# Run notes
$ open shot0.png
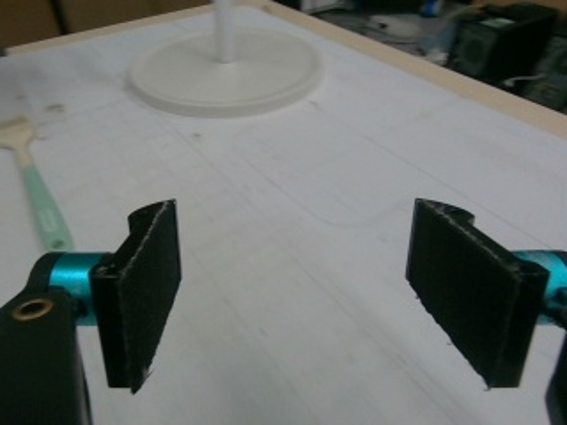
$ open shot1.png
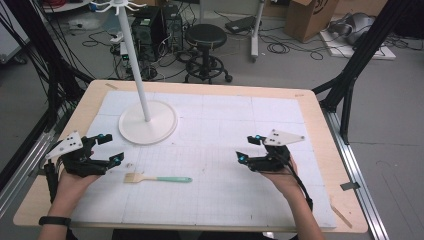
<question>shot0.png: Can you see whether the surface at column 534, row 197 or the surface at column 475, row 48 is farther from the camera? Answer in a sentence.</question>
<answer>Of the surface at column 534, row 197 and the surface at column 475, row 48, the one sitting further away is the surface at column 475, row 48.</answer>
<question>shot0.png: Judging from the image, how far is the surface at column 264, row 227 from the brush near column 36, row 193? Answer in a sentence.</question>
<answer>Measured in 3D, the distance from the surface at column 264, row 227 to the brush near column 36, row 193 is 171 millimeters.</answer>
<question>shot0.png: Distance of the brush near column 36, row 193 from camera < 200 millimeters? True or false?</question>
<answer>False</answer>
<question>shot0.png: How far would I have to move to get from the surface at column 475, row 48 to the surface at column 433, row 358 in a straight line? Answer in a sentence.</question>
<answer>The 3D distance between the surface at column 475, row 48 and the surface at column 433, row 358 comes to 1555 millimeters.</answer>
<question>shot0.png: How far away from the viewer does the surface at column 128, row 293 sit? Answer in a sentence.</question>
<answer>The surface at column 128, row 293 sits 69 millimeters from the camera.</answer>
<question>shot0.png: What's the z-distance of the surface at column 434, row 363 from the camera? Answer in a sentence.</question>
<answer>The camera is separated from the surface at column 434, row 363 by 187 millimeters.</answer>
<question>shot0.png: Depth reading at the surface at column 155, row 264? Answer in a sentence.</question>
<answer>The image puts the surface at column 155, row 264 at a depth of 84 millimeters.</answer>
